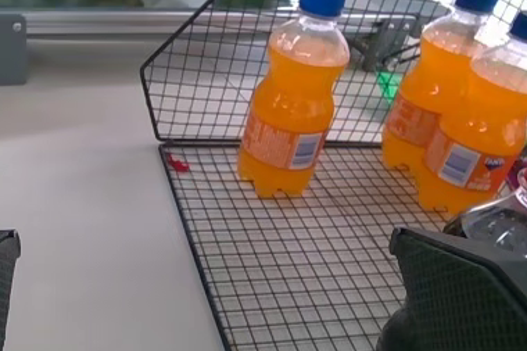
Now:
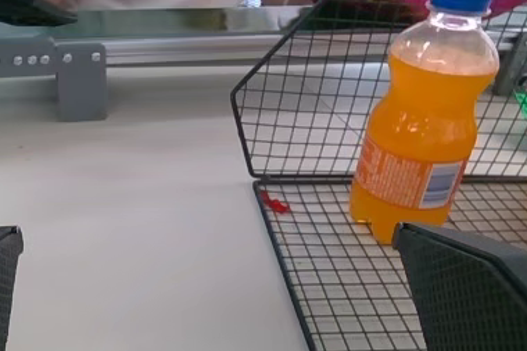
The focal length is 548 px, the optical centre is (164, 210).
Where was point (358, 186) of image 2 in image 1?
[244, 151]
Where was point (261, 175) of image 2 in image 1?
[165, 139]
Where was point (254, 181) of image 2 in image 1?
[160, 144]
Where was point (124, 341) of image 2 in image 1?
[54, 279]
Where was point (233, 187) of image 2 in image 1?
[141, 150]
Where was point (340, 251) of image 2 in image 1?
[229, 204]
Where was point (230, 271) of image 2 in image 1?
[140, 221]
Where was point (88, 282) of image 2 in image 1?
[20, 232]
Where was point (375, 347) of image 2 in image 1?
[251, 278]
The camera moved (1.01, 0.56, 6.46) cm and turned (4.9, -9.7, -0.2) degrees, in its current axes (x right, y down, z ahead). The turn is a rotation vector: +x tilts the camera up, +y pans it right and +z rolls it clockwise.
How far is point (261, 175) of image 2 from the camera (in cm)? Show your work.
Match in image 1: (165, 139)
Lens distortion: small
Corrected for the turn = (165, 139) rotated by (-4.9, 9.7, 0.2) degrees = (259, 186)
Parallax in y = 186 − 175 = 11 px
Pixels from centre = 186 − 210 = -24 px
Depth = (focal length × move down − pixels from centre × move ahead) / parallax = (548 × 0.56 − (-24) × 6.46) / 11 = (306.88 − (-155.04)) / 11 = 461.92 / 11 = 42.0 cm
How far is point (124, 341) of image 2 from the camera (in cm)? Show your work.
Match in image 1: (54, 279)
Lens distortion: small
Corrected for the turn = (54, 279) rotated by (-4.9, 9.7, 0.2) degrees = (147, 325)
Parallax in x = 147 − 124 = 23 px
Pixels from centre = 147 − 164 = -17 px
Depth = (focal length × move right − pixels from centre × move ahead) / parallax = (548 × 1.01 − (-17) × 6.46) / 23 = (553.48 − (-109.82)) / 23 = 663.3 / 23 = 28.8 cm
